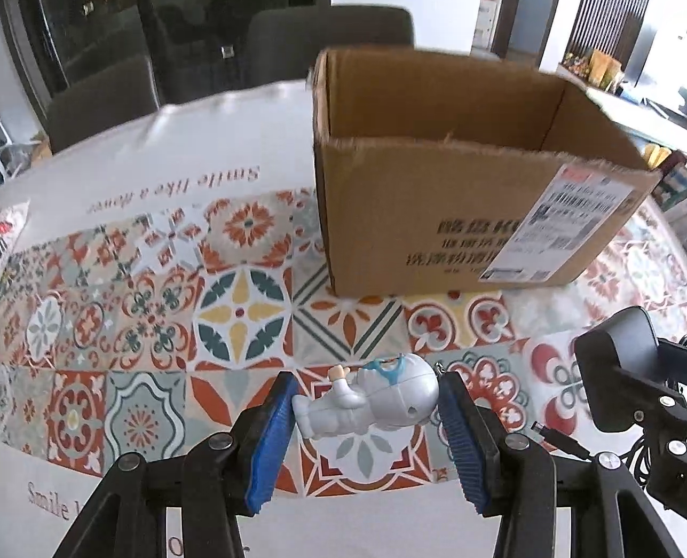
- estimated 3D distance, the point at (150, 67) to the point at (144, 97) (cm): 7
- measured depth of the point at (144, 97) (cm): 51
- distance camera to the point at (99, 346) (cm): 25
